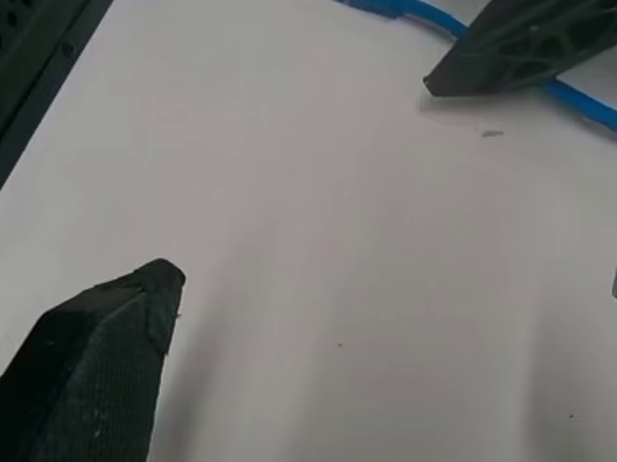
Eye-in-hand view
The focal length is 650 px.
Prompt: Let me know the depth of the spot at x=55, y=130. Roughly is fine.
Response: about 21 centimeters

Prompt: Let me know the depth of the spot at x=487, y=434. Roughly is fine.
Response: about 13 centimeters

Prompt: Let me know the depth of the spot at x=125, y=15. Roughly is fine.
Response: about 25 centimeters

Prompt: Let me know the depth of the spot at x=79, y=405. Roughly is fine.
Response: about 7 centimeters

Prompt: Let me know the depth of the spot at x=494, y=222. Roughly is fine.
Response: about 16 centimeters

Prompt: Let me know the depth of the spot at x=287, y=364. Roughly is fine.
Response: about 15 centimeters

